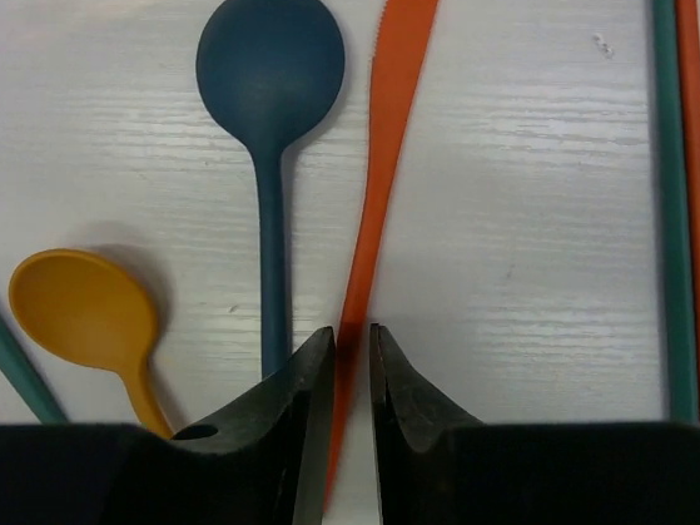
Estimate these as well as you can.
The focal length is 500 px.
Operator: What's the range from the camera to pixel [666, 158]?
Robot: 13.3cm, roughly.
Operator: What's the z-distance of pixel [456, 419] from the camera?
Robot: 8.0cm, roughly.
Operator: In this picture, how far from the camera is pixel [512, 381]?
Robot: Looks like 15.2cm.
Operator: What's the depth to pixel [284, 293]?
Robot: 15.4cm from the camera.
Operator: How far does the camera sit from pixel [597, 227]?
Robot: I'd estimate 14.1cm.
